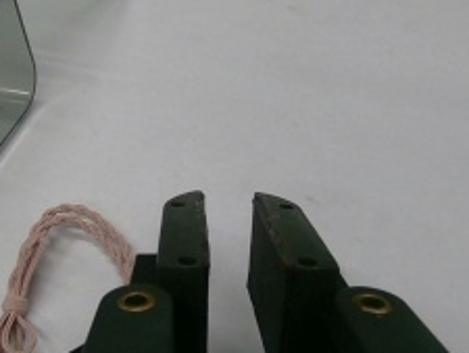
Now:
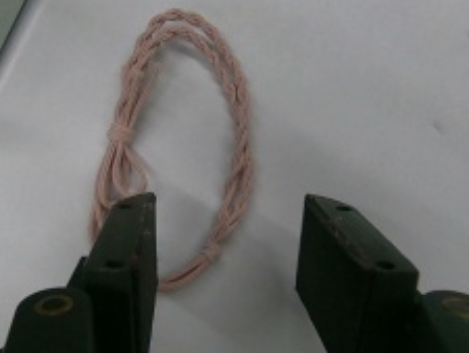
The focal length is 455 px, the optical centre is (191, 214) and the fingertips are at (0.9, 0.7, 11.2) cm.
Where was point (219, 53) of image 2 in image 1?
[104, 231]
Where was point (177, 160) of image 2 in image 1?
[70, 323]
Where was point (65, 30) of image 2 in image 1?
out of view
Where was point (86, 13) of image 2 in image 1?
out of view
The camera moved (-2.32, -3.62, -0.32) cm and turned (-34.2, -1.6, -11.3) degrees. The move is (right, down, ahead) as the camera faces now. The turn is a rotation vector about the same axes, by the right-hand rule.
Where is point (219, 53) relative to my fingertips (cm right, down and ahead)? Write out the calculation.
Match in image 1: (104, 231)
Lens distortion: small
Corrected for the turn = (104, 231) rotated by (34.2, 1.6, 11.3) degrees = (131, -90)
Disparity in y = -90 − 53 = -143 px
Pixels from centre = -90 − 214 = -304 px
Depth = (focal length × move down − pixels from centre × move ahead) ÷ disparity = (455 × (-3.62) − (-304) × (-0.32)) ÷ (-143) = (-1647.1 − 97.28) ÷ (-143) = -1744.38 ÷ (-143) = 12.2 cm
Right of the camera = (x − centre x) × depth ÷ focal length = (219 − 191) × 12.2 ÷ 455 = 0.8 cm
Down from the camera = (y − centre y) × depth ÷ focal length = (53 − 214) × 12.2 ÷ 455 = -4.3 cm
Offset = (right, down, depth) − fingertips = (0.8, -4.3, 12.2) − (0.9, 0.7, 11.2) = (-0.1, -5.0, 1.0) cm
If I closed now, would that point be between the fingertips? no
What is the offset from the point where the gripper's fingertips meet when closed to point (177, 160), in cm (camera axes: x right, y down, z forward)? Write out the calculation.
Match in image 1: (70, 323)
Lens distortion: small
Corrected for the turn = (70, 323) rotated by (34.2, 1.6, 11.3) degrees = (86, 17)
Disparity in y = 17 − 160 = -143 px
Pixels from centre = 17 − 214 = -197 px
Depth = (focal length × move down − pixels from centre × move ahead) ÷ disparity = (455 × (-3.62) − (-197) × (-0.32)) ÷ (-143) = (-1647.1 − 63.04) ÷ (-143) = -1710.14 ÷ (-143) = 12.0 cm
Right of the camera = (x − centre x) × depth ÷ focal length = (177 − 191) × 12.0 ÷ 455 = -0.4 cm
Down from the camera = (y − centre y) × depth ÷ focal length = (160 − 214) × 12.0 ÷ 455 = -1.4 cm
Offset = (right, down, depth) − fingertips = (-0.4, -1.4, 12.0) − (0.9, 0.7, 11.2) = (-1.3, -2.1, 0.8) cm
If I closed now, would that point be between the fingertips? maybe
